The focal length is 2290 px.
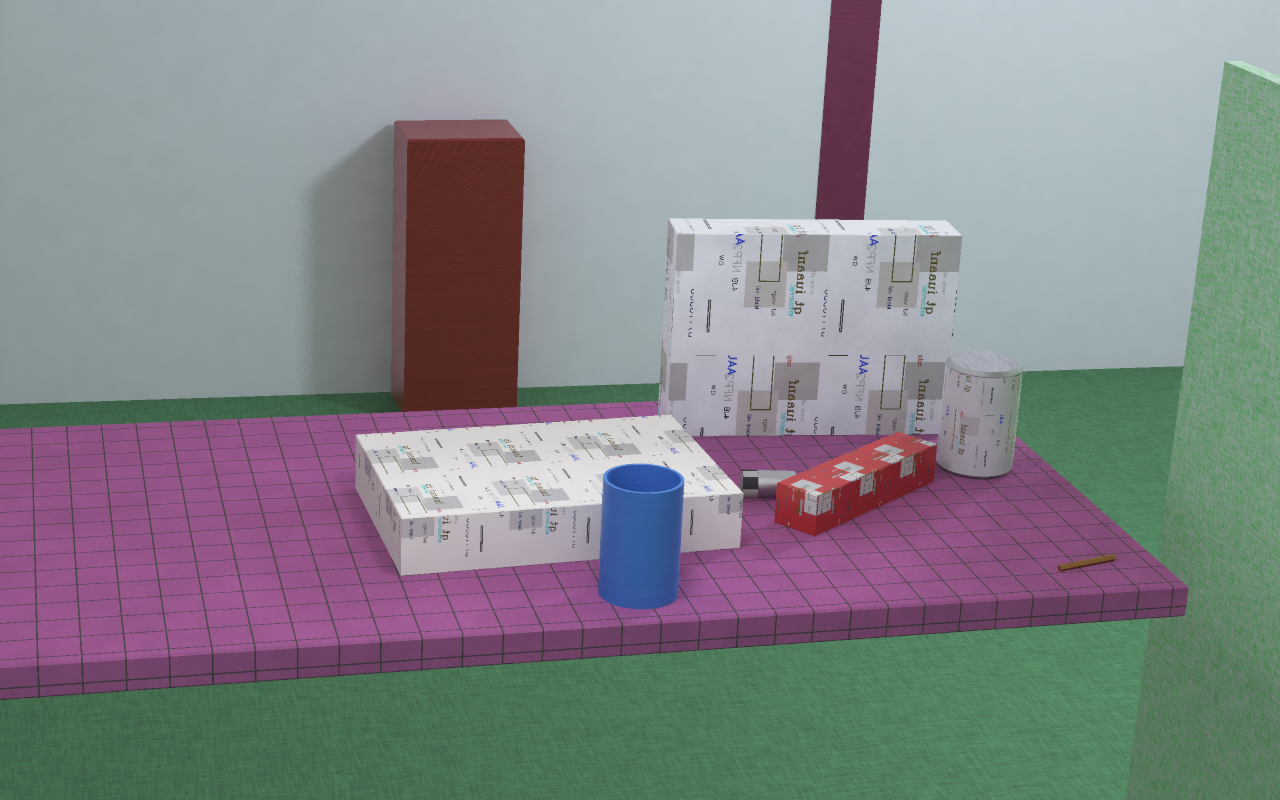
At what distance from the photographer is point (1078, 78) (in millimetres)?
4678

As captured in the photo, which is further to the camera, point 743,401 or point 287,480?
point 743,401

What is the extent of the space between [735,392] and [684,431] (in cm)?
14.6

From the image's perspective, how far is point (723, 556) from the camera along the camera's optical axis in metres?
2.012

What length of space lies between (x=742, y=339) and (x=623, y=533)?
434mm

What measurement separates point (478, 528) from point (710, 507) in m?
0.208

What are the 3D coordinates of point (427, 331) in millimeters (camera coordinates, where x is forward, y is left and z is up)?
(4358, 404, 130)

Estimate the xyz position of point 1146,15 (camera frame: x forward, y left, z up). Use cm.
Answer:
(466.5, -103.0, 78.2)

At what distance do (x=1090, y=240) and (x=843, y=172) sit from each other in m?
0.577

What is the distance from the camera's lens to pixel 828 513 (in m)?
2.071

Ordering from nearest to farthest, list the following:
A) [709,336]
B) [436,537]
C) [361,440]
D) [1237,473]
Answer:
[436,537]
[361,440]
[709,336]
[1237,473]

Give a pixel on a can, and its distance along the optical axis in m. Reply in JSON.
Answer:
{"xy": [979, 414], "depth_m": 2.190}

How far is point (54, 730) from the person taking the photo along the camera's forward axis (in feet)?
10.463

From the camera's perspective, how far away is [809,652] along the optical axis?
11.606ft

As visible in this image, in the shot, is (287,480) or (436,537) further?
(287,480)

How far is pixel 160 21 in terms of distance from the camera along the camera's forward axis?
422.0 cm

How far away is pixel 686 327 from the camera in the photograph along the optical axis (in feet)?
7.383

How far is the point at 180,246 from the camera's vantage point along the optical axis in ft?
14.340
